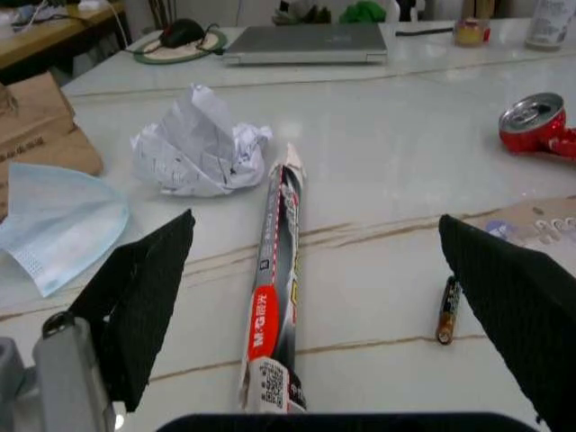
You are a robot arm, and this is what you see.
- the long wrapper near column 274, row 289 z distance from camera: 18.5 cm.
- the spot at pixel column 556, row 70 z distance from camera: 45.2 cm.
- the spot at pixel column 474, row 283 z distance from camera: 9.9 cm.
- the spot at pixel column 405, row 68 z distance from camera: 49.4 cm.
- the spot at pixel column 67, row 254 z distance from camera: 25.1 cm.
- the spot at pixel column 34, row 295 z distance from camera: 22.6 cm.
